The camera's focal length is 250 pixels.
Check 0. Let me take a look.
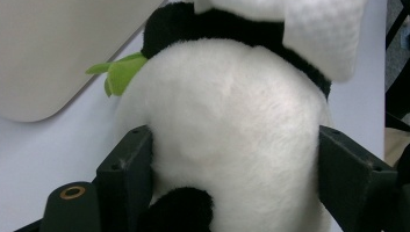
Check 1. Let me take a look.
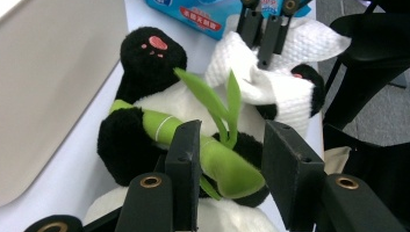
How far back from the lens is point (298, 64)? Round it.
Close to 17 centimeters.

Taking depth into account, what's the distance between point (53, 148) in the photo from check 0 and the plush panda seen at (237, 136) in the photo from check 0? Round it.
Looks like 19 centimeters.

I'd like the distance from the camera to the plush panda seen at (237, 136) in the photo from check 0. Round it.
8 centimeters, roughly.

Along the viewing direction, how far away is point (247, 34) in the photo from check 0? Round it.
Depth: 13 centimeters.

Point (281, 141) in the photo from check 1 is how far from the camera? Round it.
Roughly 9 centimeters from the viewpoint.

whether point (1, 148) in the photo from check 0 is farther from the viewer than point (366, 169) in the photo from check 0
Yes.

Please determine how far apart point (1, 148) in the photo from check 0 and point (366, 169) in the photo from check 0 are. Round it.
approx 26 centimeters

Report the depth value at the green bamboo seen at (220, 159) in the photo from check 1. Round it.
I'd say 13 centimeters.

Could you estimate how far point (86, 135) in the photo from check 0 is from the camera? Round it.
That's 22 centimeters.

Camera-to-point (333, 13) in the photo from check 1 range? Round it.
Around 151 centimeters.

